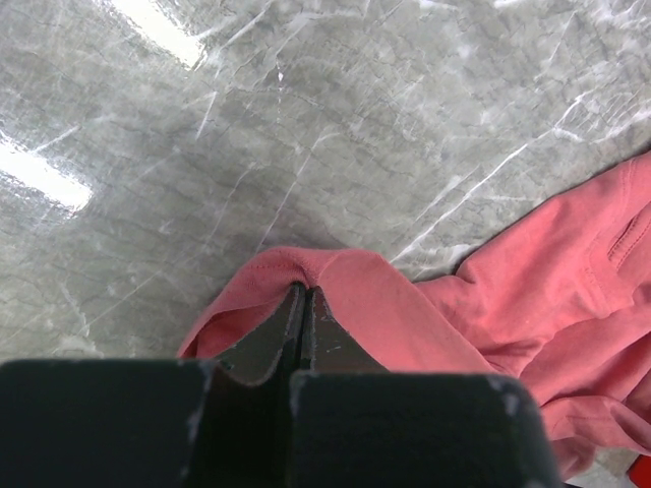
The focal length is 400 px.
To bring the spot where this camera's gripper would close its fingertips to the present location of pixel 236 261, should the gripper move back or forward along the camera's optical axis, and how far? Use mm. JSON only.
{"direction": "forward", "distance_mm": 35}

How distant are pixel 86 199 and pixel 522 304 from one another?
0.247 m

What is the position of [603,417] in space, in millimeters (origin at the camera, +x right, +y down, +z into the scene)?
(228, 139, 321)

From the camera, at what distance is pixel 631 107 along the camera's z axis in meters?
0.255

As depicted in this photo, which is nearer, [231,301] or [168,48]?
[168,48]

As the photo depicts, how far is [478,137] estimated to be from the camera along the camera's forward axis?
215 mm

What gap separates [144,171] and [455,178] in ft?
0.511

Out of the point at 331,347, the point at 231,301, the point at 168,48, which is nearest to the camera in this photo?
the point at 331,347

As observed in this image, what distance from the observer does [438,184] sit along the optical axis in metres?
0.215

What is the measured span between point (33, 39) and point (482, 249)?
234mm

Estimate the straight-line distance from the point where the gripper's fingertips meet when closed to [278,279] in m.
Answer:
0.021

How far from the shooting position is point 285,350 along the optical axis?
8.6 centimetres

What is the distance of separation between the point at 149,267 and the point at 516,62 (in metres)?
0.210

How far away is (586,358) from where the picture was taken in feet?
0.967

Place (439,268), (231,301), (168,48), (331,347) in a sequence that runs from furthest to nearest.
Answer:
(439,268) > (231,301) > (168,48) > (331,347)

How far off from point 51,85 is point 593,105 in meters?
0.282

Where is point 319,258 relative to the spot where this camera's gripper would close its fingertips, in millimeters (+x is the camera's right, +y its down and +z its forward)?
(4, -13, 19)

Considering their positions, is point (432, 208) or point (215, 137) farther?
point (432, 208)

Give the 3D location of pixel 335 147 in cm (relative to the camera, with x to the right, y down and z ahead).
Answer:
(0.5, -4.6, 18.5)

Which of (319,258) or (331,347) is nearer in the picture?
(331,347)

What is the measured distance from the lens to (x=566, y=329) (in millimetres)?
294

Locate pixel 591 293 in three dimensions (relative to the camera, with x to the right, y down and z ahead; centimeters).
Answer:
(18.3, 3.2, 27.0)

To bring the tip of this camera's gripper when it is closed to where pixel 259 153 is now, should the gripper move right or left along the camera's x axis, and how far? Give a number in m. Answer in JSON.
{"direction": "left", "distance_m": 0.022}

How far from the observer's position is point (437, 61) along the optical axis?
0.626 feet

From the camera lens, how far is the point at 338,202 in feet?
0.640

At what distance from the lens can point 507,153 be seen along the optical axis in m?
0.227

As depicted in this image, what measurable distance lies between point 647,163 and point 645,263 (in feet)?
0.239
